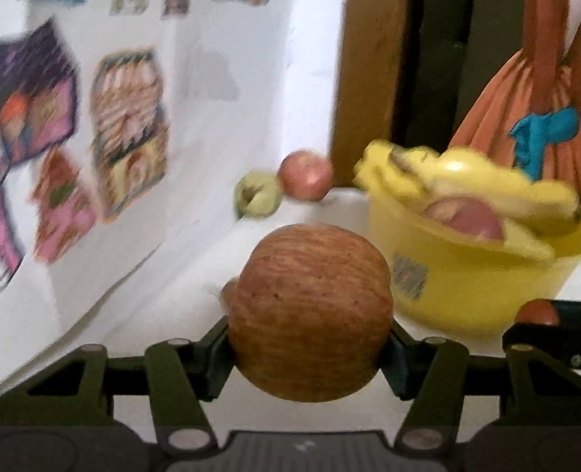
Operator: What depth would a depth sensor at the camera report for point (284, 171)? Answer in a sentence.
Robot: In this image, the depth of point (284, 171) is roughly 48.1 cm.
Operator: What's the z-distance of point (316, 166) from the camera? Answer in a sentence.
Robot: Relative to the camera, point (316, 166) sits at a depth of 47.2 cm.
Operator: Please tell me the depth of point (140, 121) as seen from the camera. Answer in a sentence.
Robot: The camera is separated from point (140, 121) by 24.6 cm.
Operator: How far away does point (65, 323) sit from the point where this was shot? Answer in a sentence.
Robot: The range from the camera to point (65, 323) is 20.1 cm.
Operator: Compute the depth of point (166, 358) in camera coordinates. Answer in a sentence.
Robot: Point (166, 358) sits 9.6 cm from the camera.
